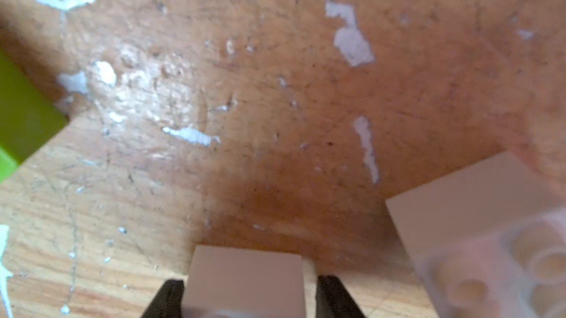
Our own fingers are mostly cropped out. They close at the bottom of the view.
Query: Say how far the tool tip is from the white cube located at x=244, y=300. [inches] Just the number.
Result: 0.5
